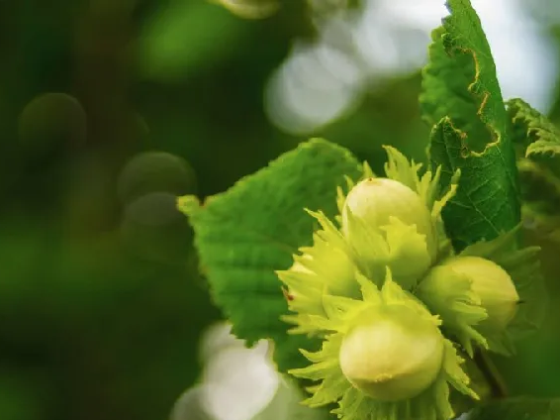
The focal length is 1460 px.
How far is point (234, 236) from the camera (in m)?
0.257
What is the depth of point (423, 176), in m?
0.228
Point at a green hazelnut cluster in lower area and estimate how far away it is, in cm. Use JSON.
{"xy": [402, 305], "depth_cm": 22.1}
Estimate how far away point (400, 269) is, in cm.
22.4
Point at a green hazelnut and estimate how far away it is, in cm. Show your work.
Position in the image: (392, 353)
Edges: (340, 359), (443, 348)
Span in pixels = sqrt((443 - 340)^2 + (359 - 348)^2) = 104 px
Physical span ≈ 1.6 cm
Distance from the camera = focal length * physical span / span in pixels = 1460 * 1.6 / 104 = 22.5 cm
